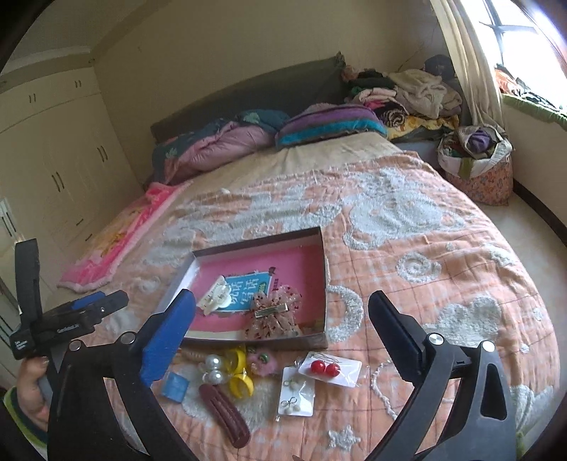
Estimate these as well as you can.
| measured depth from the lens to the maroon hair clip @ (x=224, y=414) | 196 millimetres |
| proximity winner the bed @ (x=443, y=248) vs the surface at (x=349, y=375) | the surface at (x=349, y=375) |
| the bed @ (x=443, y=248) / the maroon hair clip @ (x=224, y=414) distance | 413 millimetres |
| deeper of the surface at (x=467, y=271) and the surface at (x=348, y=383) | the surface at (x=467, y=271) |
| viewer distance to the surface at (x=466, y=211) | 338 millimetres |
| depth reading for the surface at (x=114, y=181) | 2137 millimetres |
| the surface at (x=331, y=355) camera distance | 237 millimetres |
